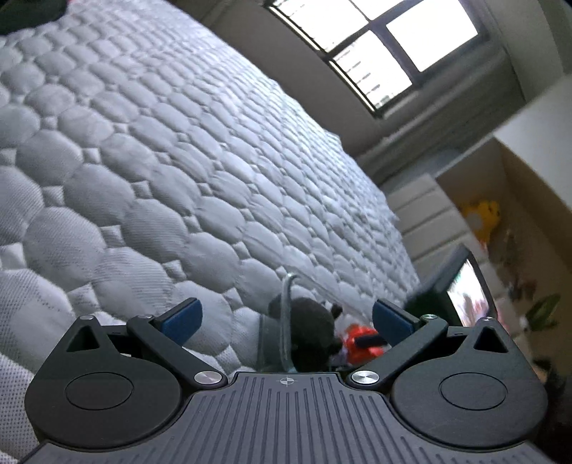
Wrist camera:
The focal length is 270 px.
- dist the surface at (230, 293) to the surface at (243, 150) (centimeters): 30.5
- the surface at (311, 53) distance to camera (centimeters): 165.2
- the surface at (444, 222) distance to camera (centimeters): 117.7
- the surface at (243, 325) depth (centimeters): 26.8
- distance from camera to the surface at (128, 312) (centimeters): 18.2
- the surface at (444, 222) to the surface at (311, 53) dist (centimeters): 150.2
